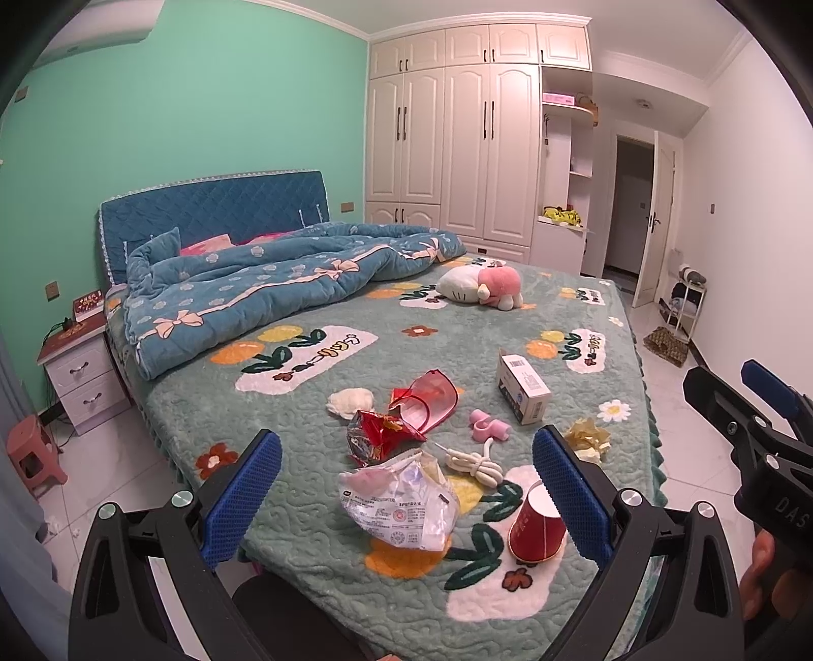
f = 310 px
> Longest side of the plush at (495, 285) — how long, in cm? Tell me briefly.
It comes to about 25.1 centimeters.
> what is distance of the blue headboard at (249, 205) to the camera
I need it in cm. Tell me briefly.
The depth is 175.2 centimeters.
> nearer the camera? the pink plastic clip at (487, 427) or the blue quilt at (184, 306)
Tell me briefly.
The pink plastic clip, by the look of it.
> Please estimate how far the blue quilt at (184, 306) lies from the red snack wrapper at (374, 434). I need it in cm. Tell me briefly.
It comes to 71.2 centimeters.
